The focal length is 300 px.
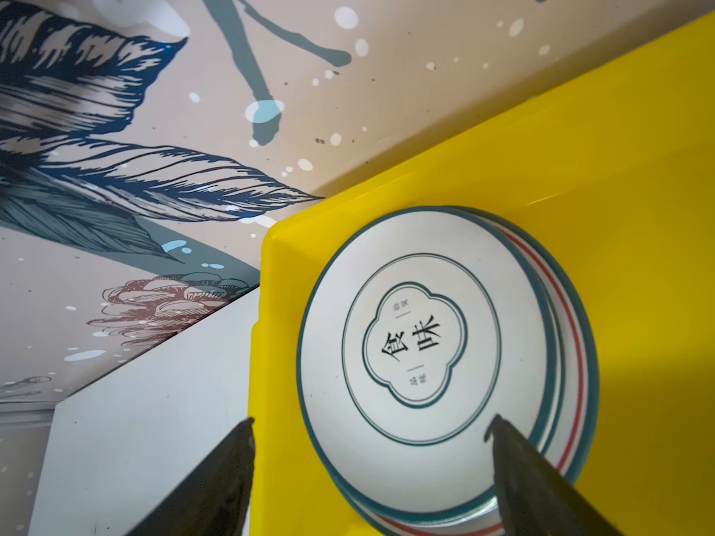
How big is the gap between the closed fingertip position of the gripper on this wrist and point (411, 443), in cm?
11.4

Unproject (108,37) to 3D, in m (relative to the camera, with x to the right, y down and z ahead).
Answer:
(-0.147, -0.128, 0.185)

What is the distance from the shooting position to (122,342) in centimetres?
51.7

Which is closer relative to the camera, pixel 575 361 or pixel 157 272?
pixel 575 361

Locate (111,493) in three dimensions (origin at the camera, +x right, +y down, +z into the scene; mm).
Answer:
(-352, 303, 460)

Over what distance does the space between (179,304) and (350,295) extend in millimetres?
322

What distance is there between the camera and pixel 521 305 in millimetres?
166

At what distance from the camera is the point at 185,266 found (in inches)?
15.10

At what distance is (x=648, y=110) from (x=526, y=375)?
0.155 meters

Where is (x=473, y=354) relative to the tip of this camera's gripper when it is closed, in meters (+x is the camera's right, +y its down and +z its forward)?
(0.066, 0.000, 0.085)

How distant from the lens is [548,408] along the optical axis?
147 millimetres

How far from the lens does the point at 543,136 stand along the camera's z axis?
173 mm

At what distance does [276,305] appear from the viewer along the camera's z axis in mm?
249

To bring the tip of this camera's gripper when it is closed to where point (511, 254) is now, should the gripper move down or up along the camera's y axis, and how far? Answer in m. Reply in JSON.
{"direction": "up", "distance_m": 0.057}

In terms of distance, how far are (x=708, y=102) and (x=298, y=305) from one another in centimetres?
29.5

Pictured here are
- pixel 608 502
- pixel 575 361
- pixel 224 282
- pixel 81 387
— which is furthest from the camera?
pixel 81 387

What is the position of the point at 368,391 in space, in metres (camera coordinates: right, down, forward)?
(0.009, 0.083, 0.217)

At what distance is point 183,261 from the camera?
37.5 centimetres

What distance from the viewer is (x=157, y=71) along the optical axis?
0.204 meters

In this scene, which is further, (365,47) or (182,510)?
(365,47)

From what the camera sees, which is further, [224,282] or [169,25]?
[224,282]

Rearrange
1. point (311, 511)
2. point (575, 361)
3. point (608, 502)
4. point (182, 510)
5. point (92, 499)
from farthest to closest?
point (92, 499) > point (311, 511) > point (608, 502) > point (575, 361) > point (182, 510)

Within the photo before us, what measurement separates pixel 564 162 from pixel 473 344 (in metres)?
0.132

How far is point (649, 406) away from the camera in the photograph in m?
0.174

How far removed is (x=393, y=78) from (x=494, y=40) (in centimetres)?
7.8

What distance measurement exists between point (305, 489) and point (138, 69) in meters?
0.289

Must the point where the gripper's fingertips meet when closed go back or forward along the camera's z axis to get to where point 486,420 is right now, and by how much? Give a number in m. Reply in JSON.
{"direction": "forward", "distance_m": 0.074}
